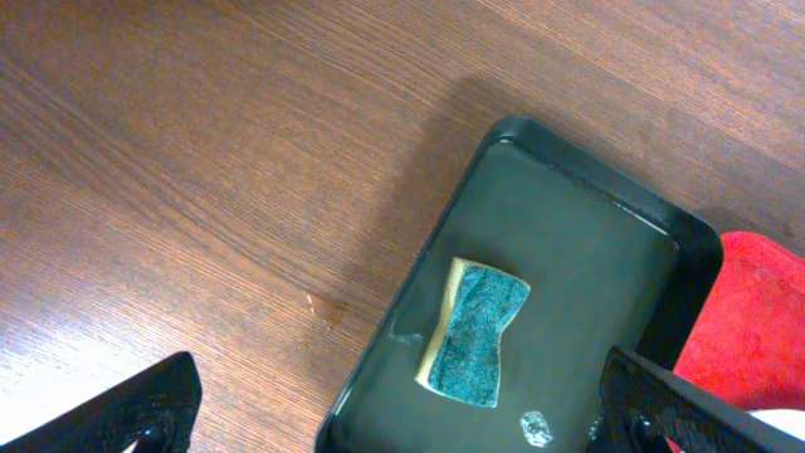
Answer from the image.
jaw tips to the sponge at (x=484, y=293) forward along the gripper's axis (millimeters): 159
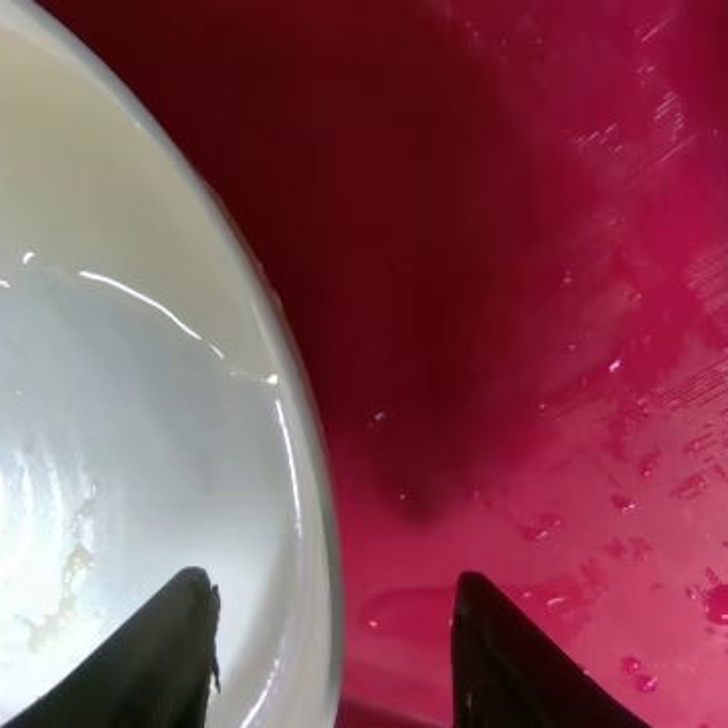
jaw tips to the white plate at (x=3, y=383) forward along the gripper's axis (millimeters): 33
